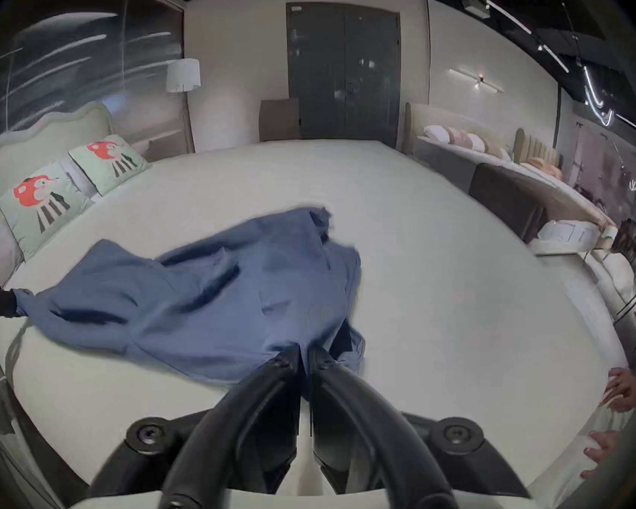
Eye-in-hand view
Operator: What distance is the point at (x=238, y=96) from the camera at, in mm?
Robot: 2075 millimetres
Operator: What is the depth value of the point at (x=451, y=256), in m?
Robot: 0.277 metres
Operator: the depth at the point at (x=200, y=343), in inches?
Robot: 5.9 inches
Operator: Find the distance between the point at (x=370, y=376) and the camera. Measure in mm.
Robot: 146 millimetres
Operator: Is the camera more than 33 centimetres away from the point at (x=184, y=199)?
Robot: yep
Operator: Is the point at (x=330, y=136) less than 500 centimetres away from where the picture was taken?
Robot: yep
